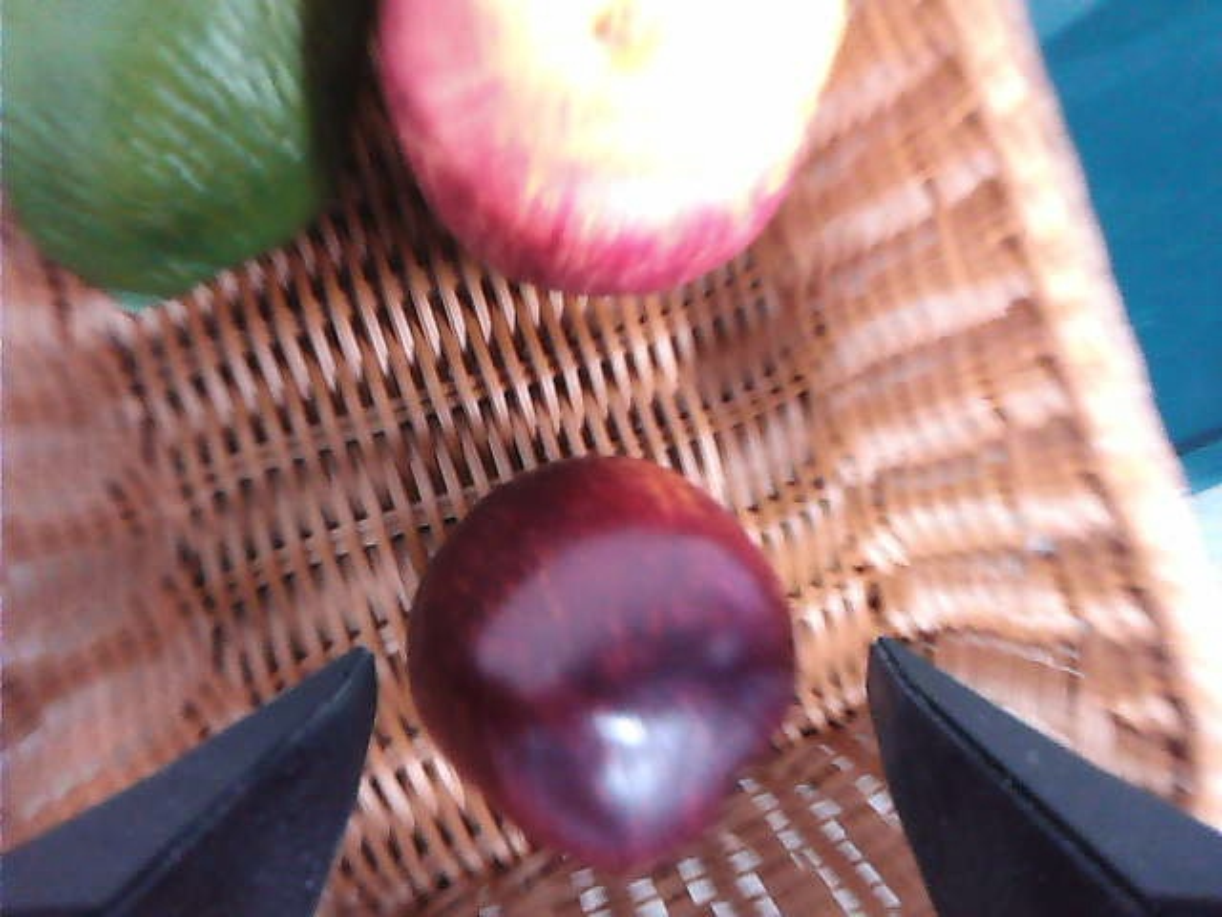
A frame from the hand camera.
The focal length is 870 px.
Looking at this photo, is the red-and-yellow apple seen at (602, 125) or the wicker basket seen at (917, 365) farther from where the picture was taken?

The wicker basket.

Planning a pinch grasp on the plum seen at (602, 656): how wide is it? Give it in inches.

2.2 inches.

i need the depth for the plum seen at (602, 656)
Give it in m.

0.120 metres.

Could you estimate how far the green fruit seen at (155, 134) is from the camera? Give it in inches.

5.0 inches.

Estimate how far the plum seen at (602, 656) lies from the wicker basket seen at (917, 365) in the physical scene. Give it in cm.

8.6 centimetres.

